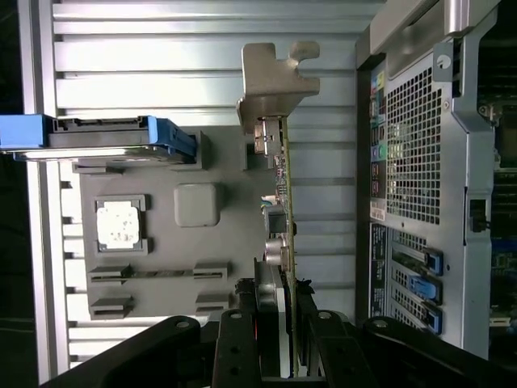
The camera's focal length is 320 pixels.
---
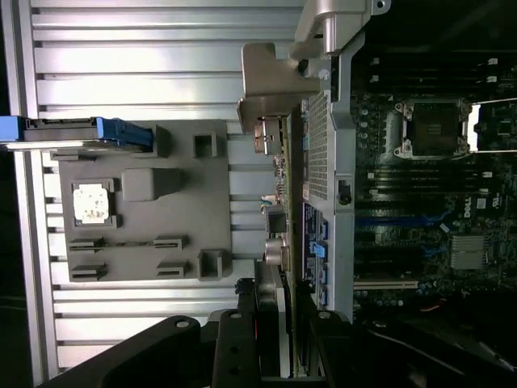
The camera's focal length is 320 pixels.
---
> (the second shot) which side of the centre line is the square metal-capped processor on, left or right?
right
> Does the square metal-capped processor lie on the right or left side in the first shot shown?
left
